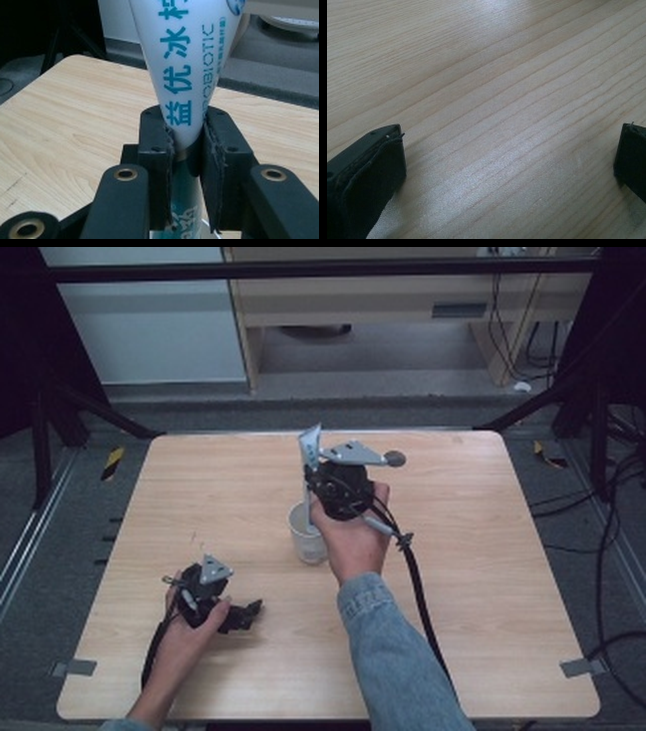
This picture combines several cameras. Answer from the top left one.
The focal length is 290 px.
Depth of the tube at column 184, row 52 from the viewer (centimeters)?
The camera is 7.4 centimeters from the tube at column 184, row 52.
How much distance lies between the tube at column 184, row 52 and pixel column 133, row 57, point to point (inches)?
67.2 inches or so.
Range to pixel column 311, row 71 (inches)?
58.3 inches.
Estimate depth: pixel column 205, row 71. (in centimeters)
That's 7.8 centimeters.
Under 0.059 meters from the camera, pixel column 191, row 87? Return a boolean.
False
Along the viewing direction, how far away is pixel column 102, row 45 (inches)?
67.0 inches from the camera.
